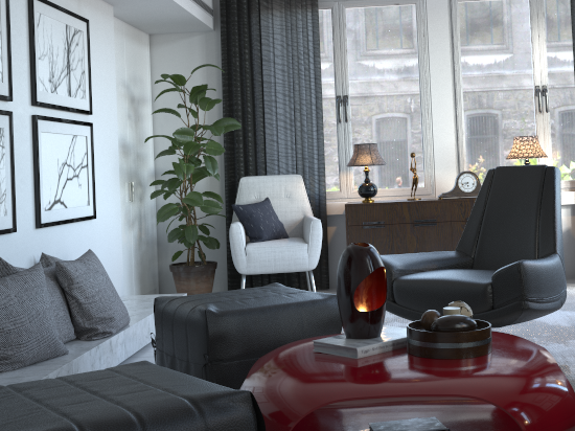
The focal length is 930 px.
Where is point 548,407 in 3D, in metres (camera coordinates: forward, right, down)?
(2.35, 0.66, 0.48)

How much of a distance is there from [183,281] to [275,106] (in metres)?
1.40

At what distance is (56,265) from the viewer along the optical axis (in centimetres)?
411

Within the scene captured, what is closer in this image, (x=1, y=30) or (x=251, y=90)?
(x=1, y=30)

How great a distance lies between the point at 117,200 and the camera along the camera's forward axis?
18.3 feet

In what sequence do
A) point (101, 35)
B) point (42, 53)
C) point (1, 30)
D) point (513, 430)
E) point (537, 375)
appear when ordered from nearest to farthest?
point (537, 375) → point (513, 430) → point (1, 30) → point (42, 53) → point (101, 35)

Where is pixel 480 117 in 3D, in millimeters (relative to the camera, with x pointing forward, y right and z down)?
(6519, 1378, -696)

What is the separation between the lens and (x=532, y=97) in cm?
647

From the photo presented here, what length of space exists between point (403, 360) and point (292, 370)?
31 centimetres

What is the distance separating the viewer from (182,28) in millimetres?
6537

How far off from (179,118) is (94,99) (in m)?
1.57

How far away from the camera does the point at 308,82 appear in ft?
21.4

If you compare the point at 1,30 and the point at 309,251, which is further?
the point at 309,251

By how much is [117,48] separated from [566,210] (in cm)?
327

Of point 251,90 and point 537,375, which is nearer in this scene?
point 537,375

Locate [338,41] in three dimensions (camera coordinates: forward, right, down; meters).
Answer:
(6.59, 0.36, -1.25)

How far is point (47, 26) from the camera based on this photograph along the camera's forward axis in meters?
4.50

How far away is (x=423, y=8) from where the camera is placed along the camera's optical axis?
6509 millimetres

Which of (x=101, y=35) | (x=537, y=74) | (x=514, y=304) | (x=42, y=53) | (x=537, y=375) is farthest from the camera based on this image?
(x=537, y=74)

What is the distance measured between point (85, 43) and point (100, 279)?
1437 mm

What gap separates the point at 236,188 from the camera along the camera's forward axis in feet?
21.8

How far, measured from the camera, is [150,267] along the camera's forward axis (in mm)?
6637

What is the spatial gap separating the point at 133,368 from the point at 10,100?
6.78 ft
